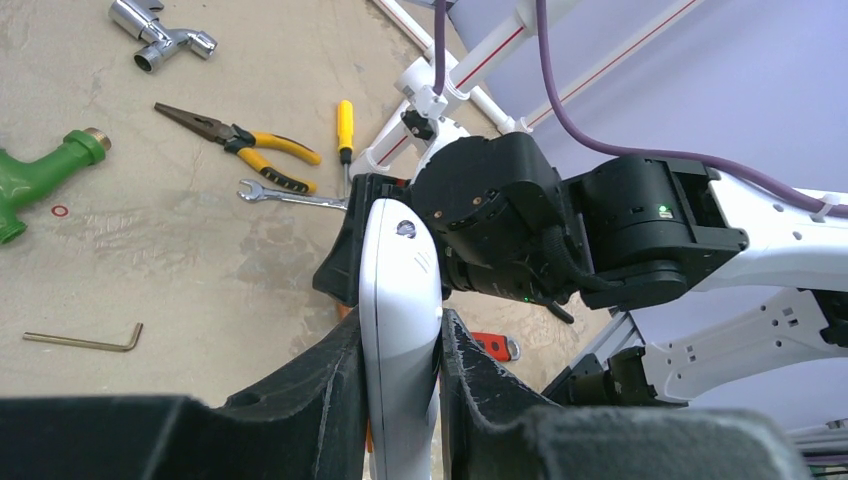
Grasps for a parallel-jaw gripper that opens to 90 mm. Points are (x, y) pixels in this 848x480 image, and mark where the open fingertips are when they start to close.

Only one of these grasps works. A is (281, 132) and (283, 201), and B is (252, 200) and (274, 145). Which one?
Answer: A

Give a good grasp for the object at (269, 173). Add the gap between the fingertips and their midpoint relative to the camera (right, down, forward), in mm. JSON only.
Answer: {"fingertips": [[255, 186], [262, 128]], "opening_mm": 76, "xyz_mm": [-177, -90, 443]}

